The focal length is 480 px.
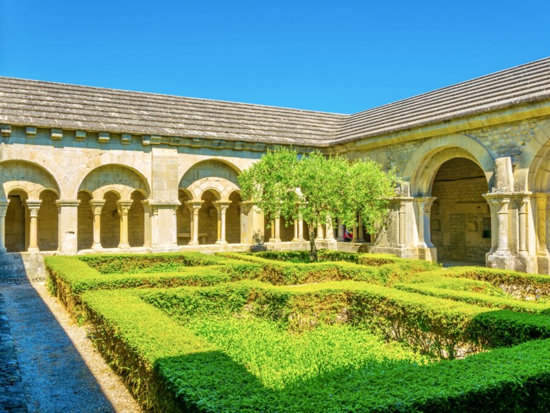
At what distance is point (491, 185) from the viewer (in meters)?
11.1

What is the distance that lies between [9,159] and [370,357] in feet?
34.6

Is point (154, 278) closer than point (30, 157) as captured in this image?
Yes

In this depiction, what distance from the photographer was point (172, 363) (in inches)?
151

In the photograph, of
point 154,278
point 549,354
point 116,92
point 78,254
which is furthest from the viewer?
point 116,92

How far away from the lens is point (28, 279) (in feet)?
39.0

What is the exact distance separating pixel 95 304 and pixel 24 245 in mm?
12365

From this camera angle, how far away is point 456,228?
17.4 m

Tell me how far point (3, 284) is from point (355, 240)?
10.0 metres

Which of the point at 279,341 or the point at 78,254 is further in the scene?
the point at 78,254

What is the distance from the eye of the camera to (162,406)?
12.4ft

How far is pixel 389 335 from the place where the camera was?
640 centimetres

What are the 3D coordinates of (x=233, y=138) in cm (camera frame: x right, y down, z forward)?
(-126, -208, 1462)

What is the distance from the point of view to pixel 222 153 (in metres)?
14.8

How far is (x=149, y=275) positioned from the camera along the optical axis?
8527mm

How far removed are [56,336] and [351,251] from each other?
33.7ft

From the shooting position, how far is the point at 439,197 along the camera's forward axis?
18.2 m

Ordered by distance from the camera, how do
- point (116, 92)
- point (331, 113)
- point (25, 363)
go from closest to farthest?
point (25, 363) → point (116, 92) → point (331, 113)

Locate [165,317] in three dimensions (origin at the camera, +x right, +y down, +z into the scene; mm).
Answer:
(-1285, 1292, 5533)

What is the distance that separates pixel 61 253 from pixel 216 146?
535 cm

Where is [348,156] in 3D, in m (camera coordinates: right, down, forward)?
(2.40, -1.65, 15.75)

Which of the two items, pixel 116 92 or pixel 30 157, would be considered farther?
pixel 116 92

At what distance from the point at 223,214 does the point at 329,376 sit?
1121 centimetres
